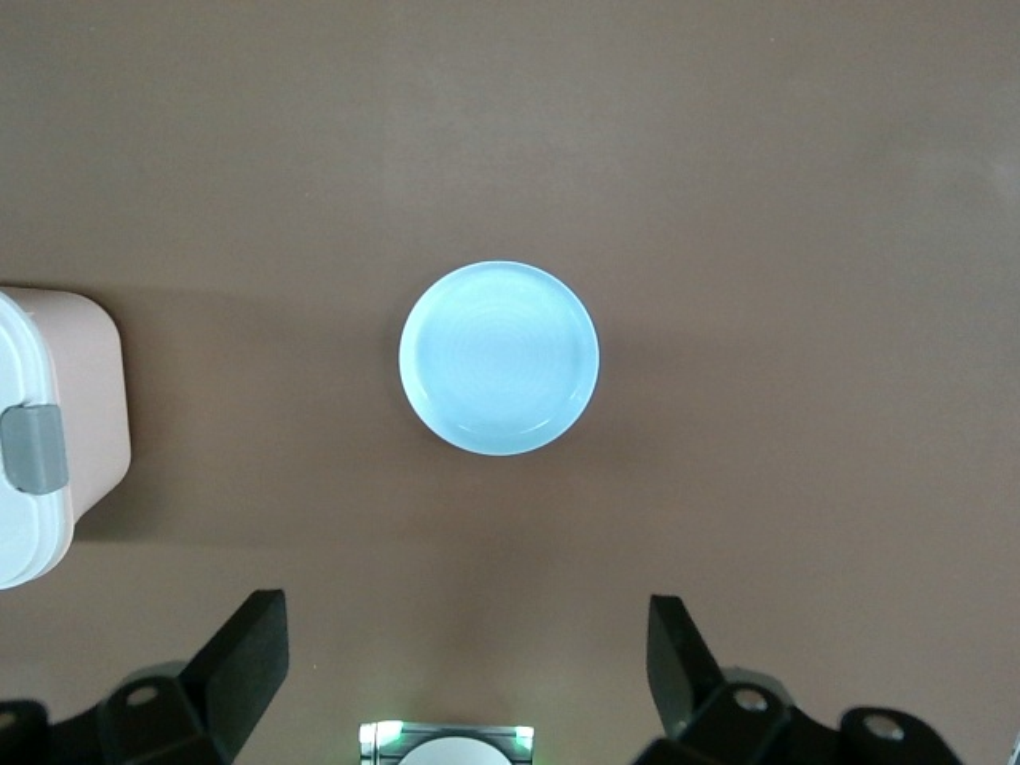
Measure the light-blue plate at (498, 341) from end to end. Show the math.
Real span ≈ 18.4 cm
Edges: (400, 358), (598, 358)
Span in pixels = 598 − 400 = 198 px
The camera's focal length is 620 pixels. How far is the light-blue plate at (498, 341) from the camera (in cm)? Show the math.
Depth = focal length × real span ÷ span in pixels = 620 × 18.4 ÷ 198 = 57.6 cm
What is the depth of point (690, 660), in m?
0.118
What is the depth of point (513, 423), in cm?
60.5
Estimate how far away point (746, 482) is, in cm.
63.2
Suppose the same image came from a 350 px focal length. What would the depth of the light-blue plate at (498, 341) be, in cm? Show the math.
Depth = focal length × real span ÷ span in pixels = 350 × 18.4 ÷ 198 = 32.5 cm
